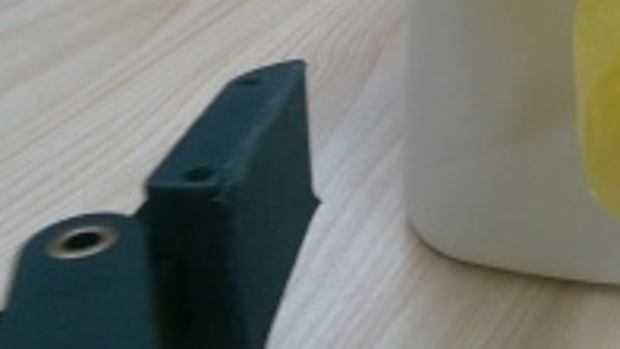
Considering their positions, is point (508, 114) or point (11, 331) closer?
point (11, 331)

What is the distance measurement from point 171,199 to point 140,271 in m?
0.010

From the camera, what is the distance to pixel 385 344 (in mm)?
206

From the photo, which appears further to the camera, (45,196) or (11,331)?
(45,196)

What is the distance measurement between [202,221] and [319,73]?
223 millimetres

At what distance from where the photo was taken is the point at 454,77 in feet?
0.586

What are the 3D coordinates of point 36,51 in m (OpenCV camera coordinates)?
(-0.114, -0.053, 0.314)

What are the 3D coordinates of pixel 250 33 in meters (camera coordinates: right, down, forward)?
(-0.026, -0.065, 0.320)

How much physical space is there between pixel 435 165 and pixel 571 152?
0.041m

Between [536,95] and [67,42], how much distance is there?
0.223m

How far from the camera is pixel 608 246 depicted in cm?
19.6

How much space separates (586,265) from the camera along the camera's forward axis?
203mm

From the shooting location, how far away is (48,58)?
0.310 metres

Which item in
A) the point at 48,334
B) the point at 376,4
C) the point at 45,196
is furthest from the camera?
the point at 376,4

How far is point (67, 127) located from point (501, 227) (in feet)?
0.555

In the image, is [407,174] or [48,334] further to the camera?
[407,174]

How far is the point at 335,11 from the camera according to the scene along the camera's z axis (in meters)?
0.333

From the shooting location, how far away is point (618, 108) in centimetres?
9.0

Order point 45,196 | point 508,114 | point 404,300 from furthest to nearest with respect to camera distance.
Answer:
point 45,196 > point 404,300 > point 508,114

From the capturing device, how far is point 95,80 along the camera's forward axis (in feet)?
0.981

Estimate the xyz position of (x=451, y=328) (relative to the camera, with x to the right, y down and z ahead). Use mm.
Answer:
(43, 47, 208)

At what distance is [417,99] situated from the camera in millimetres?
195

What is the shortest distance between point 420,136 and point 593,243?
6.1cm
